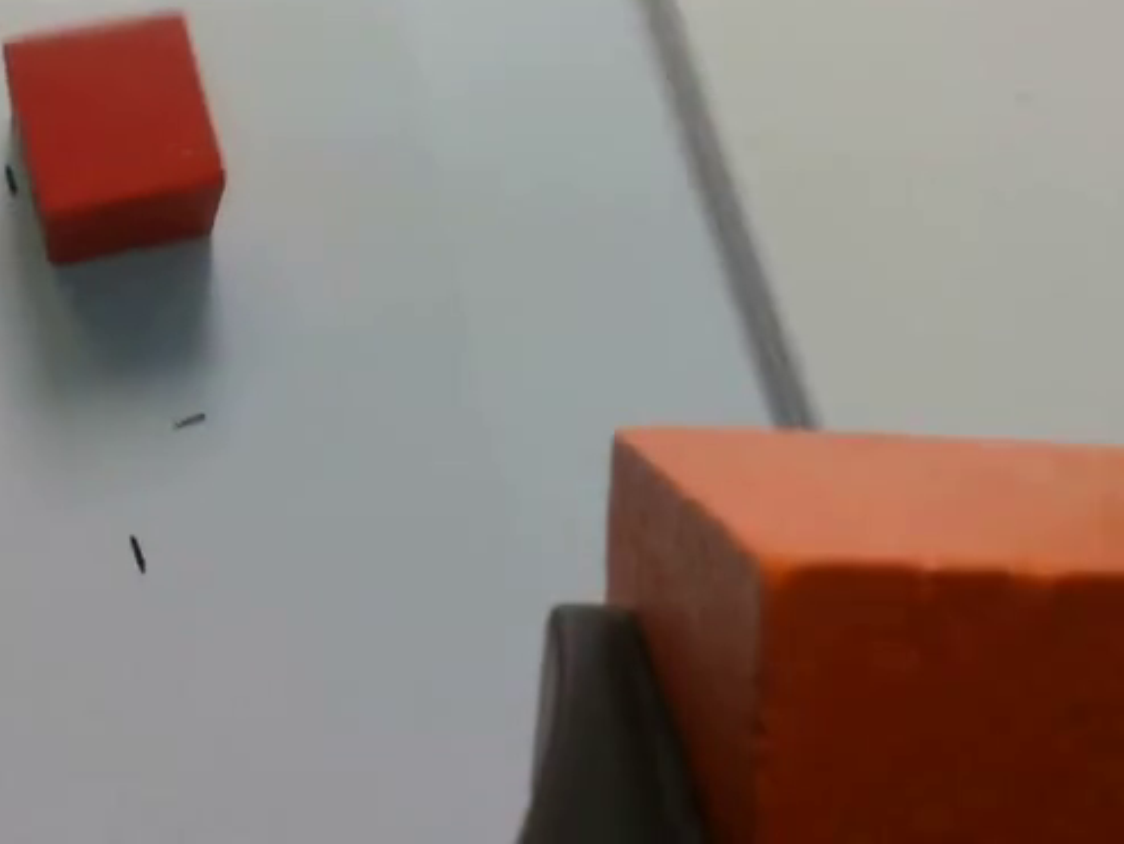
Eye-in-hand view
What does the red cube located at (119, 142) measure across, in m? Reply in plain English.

Approximately 0.049 meters.

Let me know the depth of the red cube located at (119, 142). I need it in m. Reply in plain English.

Close to 0.369 meters.

